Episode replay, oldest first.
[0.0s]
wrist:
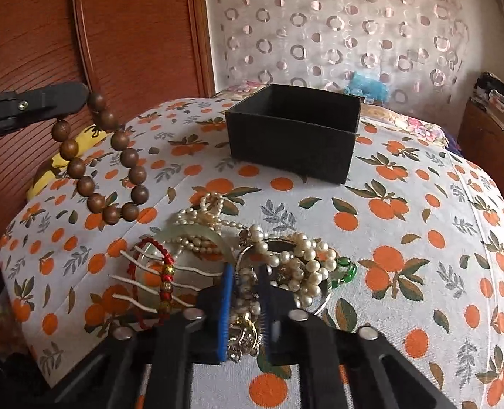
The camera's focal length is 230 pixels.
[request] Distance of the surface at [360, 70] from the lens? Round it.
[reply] 156 centimetres
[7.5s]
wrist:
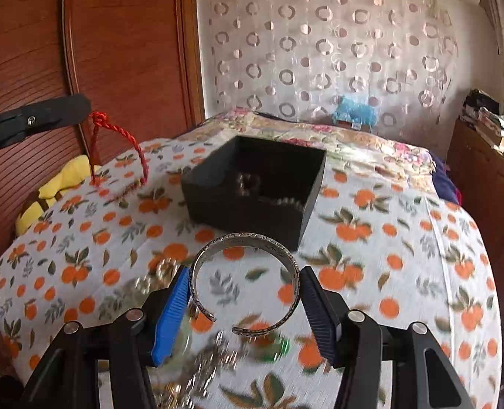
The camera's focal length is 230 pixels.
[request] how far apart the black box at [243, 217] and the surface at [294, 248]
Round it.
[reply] 6 centimetres
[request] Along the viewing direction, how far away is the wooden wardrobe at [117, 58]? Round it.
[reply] 72 centimetres
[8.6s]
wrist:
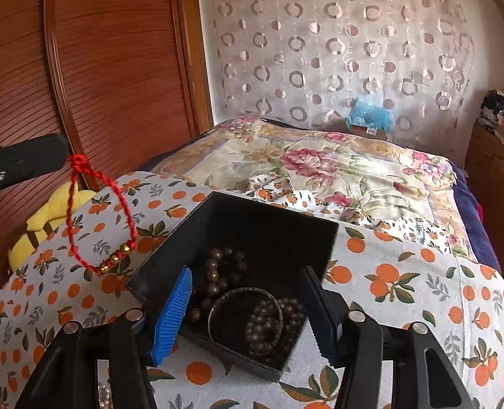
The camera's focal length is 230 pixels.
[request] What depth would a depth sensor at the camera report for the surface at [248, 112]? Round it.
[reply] 207 centimetres
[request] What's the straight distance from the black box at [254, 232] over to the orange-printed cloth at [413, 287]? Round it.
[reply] 18 centimetres
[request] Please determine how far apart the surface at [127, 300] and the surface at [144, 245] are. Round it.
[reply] 8 centimetres
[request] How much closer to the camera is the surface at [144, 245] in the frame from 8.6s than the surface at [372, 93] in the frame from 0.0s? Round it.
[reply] 130 centimetres
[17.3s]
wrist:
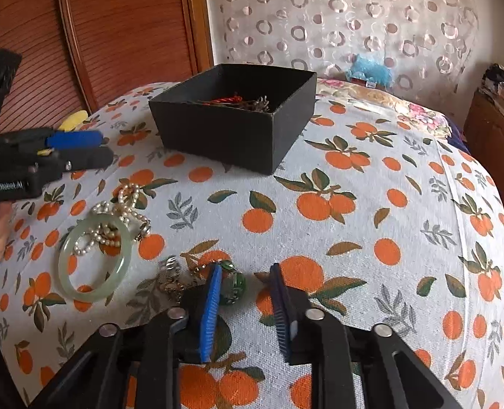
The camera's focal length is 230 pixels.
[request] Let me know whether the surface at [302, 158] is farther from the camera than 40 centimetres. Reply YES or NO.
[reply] NO
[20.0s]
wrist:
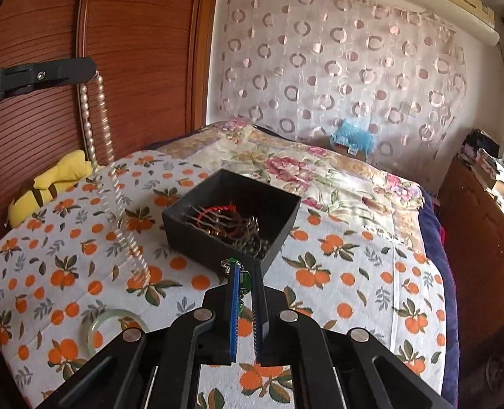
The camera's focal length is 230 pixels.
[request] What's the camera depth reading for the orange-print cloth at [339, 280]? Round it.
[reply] 26 centimetres
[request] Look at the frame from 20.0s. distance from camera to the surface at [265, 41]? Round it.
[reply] 169 centimetres
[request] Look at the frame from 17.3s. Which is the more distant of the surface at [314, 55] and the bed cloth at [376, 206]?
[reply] the surface at [314, 55]
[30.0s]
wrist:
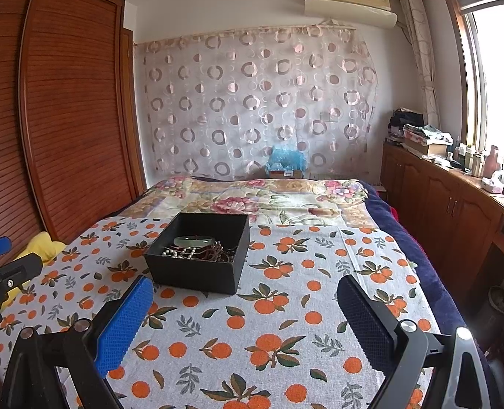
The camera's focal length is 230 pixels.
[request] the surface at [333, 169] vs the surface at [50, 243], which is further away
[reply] the surface at [333, 169]
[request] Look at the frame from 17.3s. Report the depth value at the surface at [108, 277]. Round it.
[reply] 13 centimetres
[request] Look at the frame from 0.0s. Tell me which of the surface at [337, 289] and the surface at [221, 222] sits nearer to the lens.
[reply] the surface at [337, 289]
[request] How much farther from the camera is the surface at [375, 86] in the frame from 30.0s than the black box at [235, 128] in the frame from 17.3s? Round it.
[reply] 154 centimetres
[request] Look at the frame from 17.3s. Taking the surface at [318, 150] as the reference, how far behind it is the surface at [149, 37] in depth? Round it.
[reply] 60 centimetres
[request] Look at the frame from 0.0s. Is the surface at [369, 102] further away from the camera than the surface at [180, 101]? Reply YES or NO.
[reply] YES
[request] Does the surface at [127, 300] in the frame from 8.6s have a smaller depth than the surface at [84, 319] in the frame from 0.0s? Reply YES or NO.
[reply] NO
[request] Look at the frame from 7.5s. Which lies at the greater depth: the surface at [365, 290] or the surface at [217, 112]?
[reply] the surface at [217, 112]
